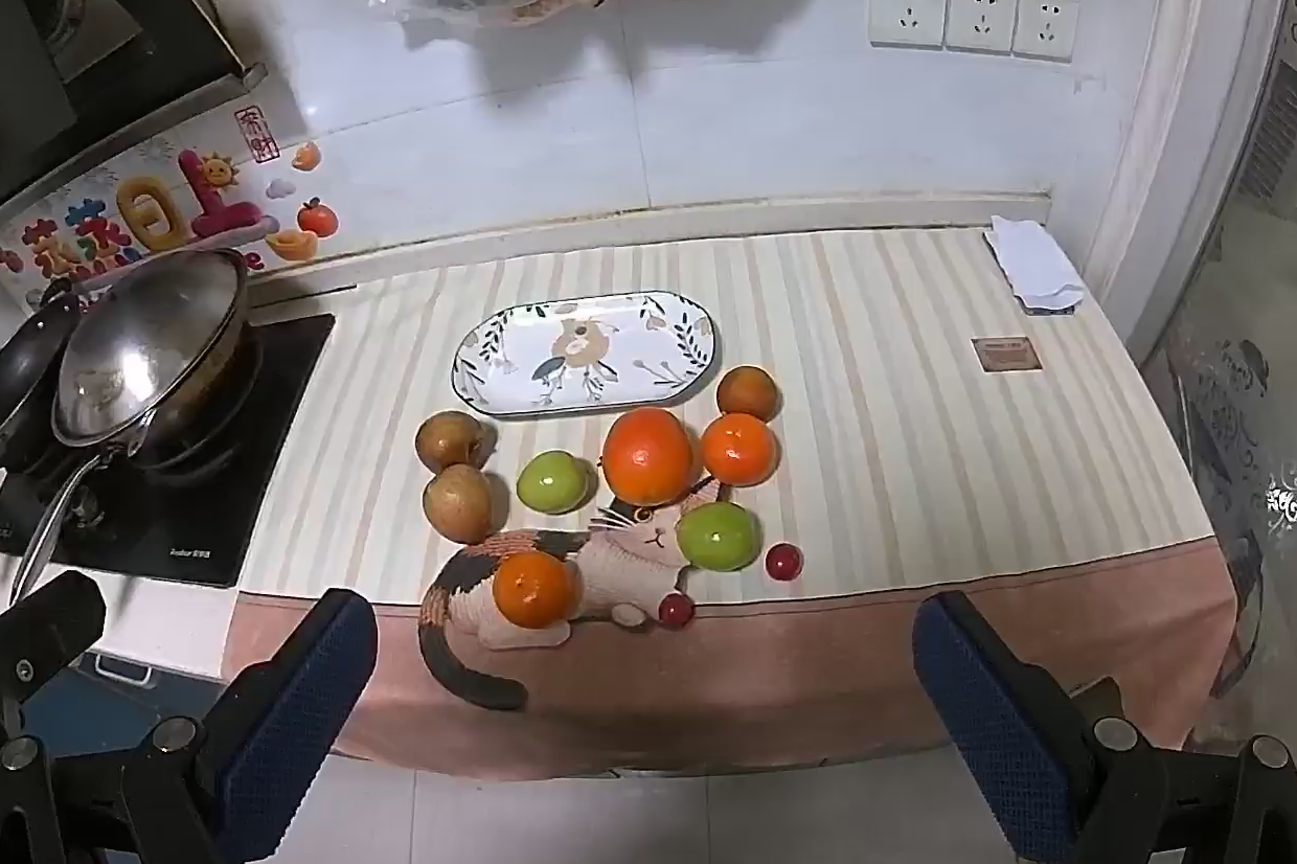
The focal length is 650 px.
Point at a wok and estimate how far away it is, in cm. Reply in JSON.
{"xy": [146, 348], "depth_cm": 53.6}
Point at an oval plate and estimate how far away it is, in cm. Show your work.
Pixel: (685, 348)
Edge pixels: (450, 370), (720, 342)
Size in the image = √((720 − 450)² + (370 − 342)²) = 271 px
Actual size ≈ 28.1 cm
Distance from the camera = focal length × actual size / size in the image = 650 × 28.1 / 271 = 67.4 cm
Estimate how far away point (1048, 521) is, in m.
0.493
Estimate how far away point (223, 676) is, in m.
0.490
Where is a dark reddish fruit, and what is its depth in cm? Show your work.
Pixel: (747, 391)
Edge pixels: (718, 386), (782, 398)
Size in the image = √((782 − 718)² + (398 − 386)²) = 65 px
Actual size ≈ 5.9 cm
Distance from the camera = focal length × actual size / size in the image = 650 × 5.9 / 65 = 59.0 cm
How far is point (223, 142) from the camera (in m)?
0.644
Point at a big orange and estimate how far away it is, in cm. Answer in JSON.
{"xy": [645, 453], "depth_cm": 52.6}
